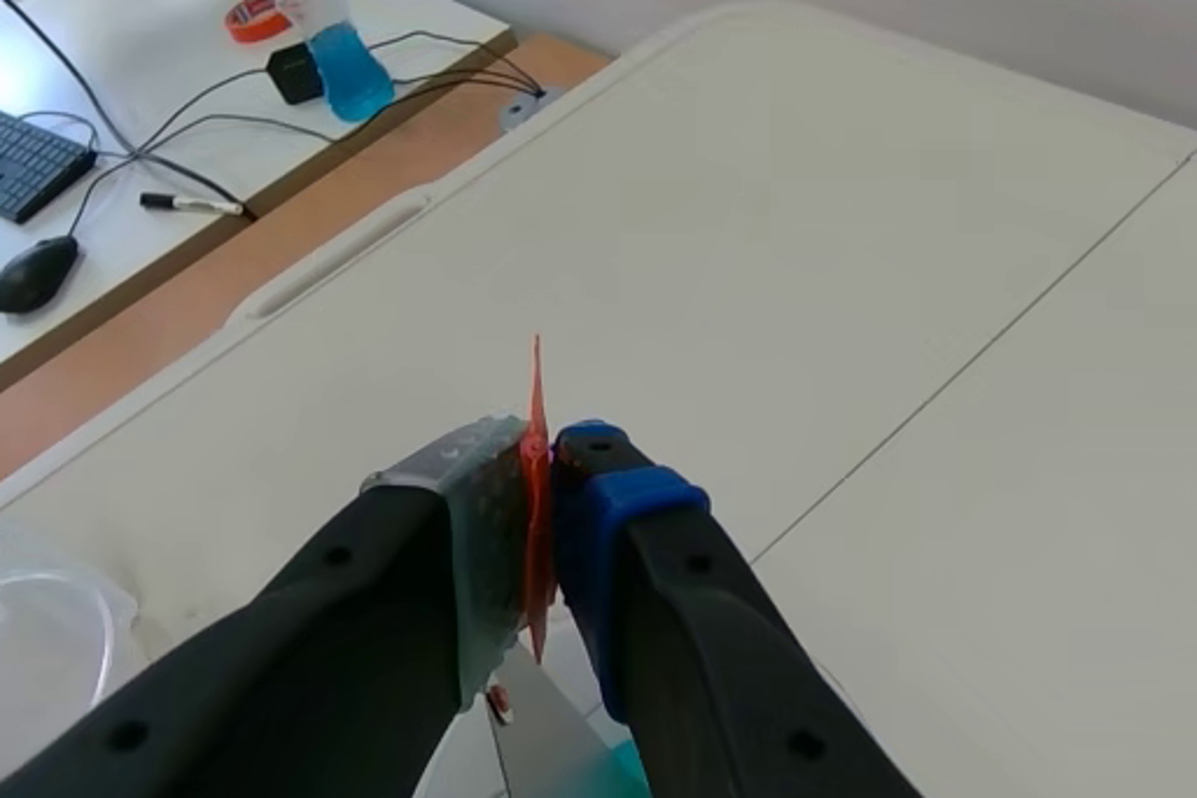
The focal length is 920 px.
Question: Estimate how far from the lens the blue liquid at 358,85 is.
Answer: 36.4 in from the camera.

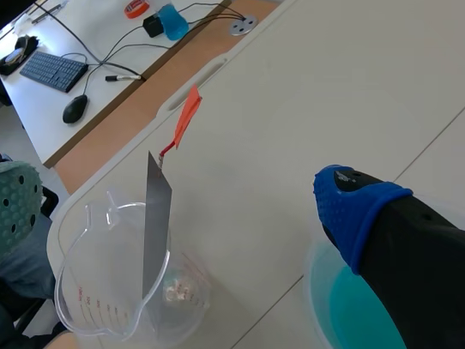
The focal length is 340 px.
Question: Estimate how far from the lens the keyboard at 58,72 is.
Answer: 44.0 in from the camera.

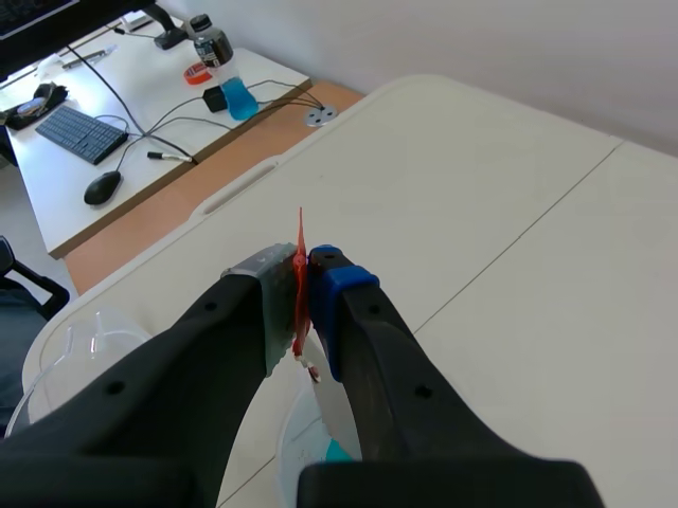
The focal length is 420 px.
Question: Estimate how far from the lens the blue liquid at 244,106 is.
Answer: 37.7 in from the camera.

